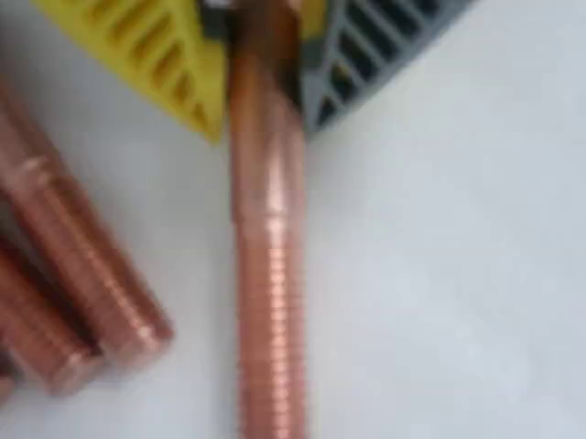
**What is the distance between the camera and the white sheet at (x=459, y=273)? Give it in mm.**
138

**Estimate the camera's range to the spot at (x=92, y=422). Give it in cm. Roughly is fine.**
13

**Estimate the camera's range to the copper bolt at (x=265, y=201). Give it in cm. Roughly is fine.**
12

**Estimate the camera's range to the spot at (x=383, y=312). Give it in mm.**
137

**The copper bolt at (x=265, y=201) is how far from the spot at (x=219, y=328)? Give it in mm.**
46

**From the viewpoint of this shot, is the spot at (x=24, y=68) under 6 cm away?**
Nope.

